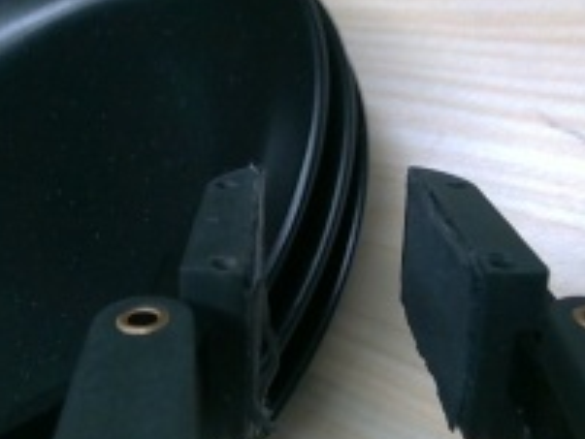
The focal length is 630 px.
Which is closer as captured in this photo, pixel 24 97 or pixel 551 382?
pixel 551 382

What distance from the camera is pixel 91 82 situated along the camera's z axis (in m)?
0.23

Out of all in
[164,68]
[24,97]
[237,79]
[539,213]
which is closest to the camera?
[539,213]

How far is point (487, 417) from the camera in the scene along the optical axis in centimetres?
8.0

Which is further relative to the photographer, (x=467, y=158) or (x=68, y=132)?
(x=68, y=132)

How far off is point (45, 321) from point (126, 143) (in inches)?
2.49

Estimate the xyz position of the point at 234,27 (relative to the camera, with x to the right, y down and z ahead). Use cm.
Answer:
(-1.8, -6.0, 19.5)

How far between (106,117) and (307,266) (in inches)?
5.03

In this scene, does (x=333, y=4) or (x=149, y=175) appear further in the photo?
(x=333, y=4)

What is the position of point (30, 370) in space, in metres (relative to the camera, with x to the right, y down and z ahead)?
(-0.079, 0.046, 0.193)

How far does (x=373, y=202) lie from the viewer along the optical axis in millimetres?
182

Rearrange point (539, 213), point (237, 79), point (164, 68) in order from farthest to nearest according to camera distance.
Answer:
point (164, 68)
point (237, 79)
point (539, 213)

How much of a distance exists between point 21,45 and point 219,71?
100 mm

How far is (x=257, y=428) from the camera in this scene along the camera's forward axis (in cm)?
7.9

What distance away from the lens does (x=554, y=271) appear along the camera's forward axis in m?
0.15

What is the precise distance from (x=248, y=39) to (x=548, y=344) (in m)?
0.14

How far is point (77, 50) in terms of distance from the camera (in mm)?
235

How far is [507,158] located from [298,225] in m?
0.07

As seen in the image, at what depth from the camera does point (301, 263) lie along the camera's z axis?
12.4cm

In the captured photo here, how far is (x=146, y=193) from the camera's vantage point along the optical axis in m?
0.20

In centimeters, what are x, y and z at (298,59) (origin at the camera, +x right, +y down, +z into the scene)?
(0.1, -4.2, 16.4)

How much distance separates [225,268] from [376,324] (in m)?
0.10

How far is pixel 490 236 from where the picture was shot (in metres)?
0.08
